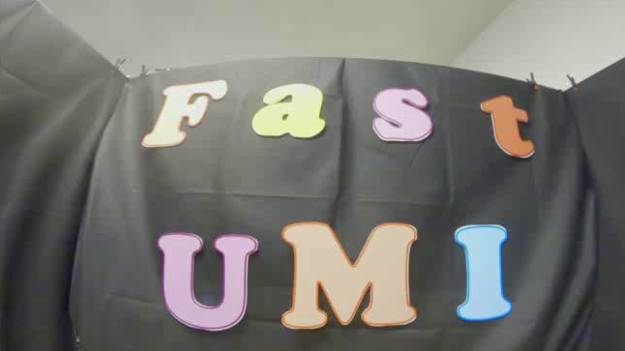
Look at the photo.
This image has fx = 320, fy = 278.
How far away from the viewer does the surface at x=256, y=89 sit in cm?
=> 103.0 cm
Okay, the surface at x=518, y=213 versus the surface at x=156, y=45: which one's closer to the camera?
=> The surface at x=518, y=213
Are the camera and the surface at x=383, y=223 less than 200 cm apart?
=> Yes
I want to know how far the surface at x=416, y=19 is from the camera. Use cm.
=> 183.2 cm
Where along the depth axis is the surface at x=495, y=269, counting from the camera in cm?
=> 71.4 cm
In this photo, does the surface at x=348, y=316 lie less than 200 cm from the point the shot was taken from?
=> Yes
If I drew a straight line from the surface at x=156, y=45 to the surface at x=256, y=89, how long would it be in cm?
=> 155.1 cm
